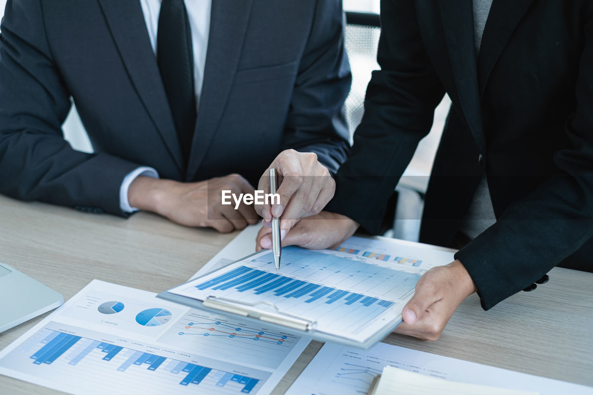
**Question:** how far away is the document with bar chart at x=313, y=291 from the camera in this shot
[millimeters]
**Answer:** It's roughly 823 millimeters from the lens.

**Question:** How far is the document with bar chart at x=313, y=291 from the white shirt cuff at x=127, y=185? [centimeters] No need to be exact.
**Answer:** Around 42 centimeters.

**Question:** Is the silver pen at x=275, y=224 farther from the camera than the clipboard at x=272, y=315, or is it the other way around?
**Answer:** The silver pen, by depth.

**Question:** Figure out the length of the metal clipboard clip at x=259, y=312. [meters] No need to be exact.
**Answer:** It measures roughly 0.11 meters.

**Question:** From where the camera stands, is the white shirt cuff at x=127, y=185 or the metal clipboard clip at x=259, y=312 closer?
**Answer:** The metal clipboard clip is nearer.

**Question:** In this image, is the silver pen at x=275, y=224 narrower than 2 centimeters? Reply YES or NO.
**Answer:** YES.

